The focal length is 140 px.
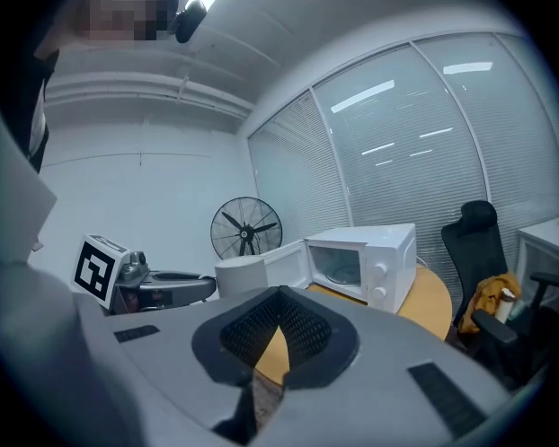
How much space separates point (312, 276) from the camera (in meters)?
0.68

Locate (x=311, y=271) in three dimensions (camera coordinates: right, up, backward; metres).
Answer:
(0.167, -0.252, -0.682)

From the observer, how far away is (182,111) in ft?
4.47

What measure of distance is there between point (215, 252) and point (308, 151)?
4.858 feet

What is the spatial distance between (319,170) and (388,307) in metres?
1.12

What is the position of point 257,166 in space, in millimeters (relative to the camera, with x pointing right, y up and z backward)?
(-290, 752, -1695)

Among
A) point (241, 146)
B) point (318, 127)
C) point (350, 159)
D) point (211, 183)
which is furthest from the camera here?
point (241, 146)

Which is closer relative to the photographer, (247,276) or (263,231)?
(247,276)

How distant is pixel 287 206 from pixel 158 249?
145.0 centimetres

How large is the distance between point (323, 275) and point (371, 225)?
60.6 centimetres

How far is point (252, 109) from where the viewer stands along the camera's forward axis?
1.54 metres

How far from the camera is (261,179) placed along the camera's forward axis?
1.68 meters

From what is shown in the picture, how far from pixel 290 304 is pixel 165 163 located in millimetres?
1916

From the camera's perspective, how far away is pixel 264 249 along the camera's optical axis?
5.049 feet

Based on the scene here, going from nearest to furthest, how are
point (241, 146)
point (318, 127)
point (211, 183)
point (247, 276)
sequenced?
point (247, 276)
point (318, 127)
point (211, 183)
point (241, 146)

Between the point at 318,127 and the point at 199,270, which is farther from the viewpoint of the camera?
the point at 199,270

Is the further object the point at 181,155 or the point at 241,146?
the point at 241,146

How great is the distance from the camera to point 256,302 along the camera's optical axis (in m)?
0.07

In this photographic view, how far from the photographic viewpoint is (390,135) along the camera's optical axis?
71.3 cm

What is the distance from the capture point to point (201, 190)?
58.16 inches

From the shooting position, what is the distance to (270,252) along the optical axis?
55.9 centimetres

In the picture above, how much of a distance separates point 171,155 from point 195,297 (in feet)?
6.15

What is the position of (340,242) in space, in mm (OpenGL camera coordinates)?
(230, -74, -489)
